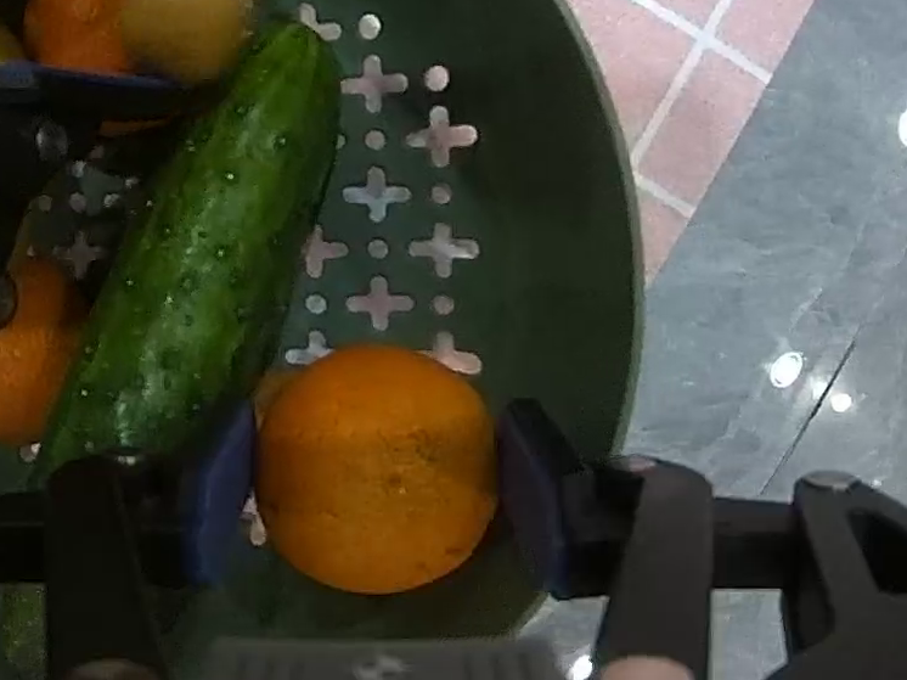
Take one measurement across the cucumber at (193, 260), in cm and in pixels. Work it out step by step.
True size ≈ 3.6 cm
Opposite edges: (128, 233), (288, 301)
Size in pixels = √((288 - 128)² + (301 - 233)²) = 174 px
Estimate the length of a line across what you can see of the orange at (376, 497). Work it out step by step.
True size ≈ 3.9 cm
Opposite edges: (376, 344), (376, 593)
Size in pixels = 593 - 344 = 249 px
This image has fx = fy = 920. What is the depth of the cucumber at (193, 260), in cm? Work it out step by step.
Depth = focal length × true size / size in pixels = 920 × 3.6 / 174 = 19.0 cm
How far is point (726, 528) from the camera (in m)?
0.087
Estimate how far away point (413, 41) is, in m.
0.202
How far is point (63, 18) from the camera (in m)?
0.180
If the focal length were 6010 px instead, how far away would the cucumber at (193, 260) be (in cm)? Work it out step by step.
Depth = focal length × true size / size in pixels = 6010 × 3.6 / 174 = 124.3 cm
